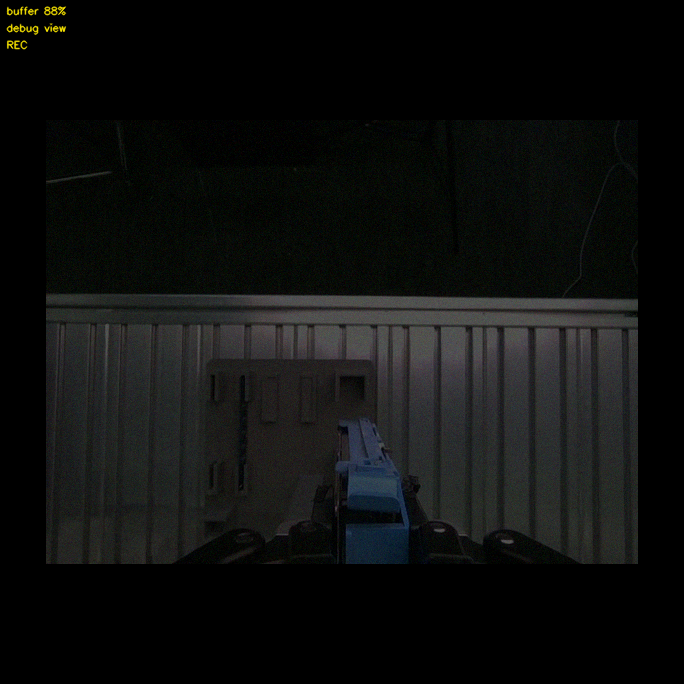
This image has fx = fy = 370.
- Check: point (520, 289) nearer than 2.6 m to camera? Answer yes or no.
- yes
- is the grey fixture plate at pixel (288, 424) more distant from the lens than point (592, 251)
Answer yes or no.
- no
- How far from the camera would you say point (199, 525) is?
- 0.45 m
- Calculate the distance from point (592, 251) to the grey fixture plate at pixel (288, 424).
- 1.31 m
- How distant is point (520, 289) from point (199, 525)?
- 1.20 m
